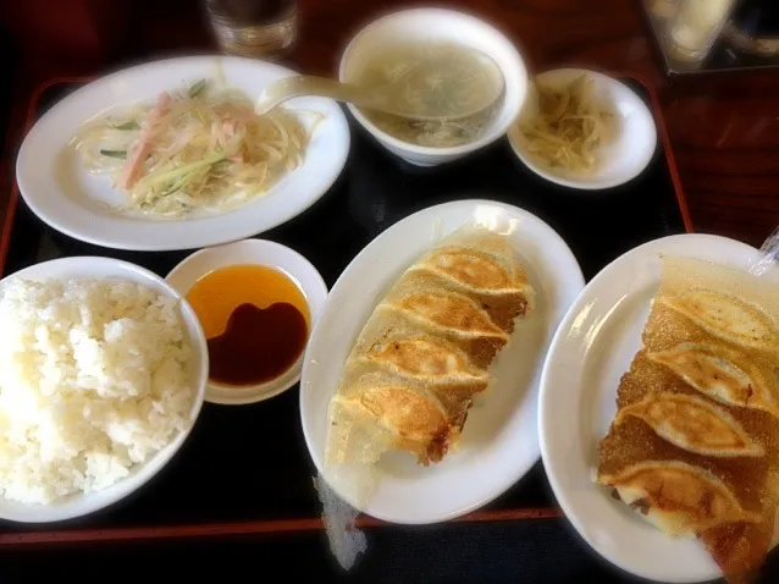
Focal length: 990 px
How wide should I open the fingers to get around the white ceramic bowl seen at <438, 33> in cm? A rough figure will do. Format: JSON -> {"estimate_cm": 12}
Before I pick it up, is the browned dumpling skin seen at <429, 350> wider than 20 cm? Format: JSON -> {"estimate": false}
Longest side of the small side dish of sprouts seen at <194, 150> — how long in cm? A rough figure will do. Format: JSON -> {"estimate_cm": 15}
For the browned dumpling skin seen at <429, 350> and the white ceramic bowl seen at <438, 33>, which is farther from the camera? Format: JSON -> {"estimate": "white ceramic bowl"}
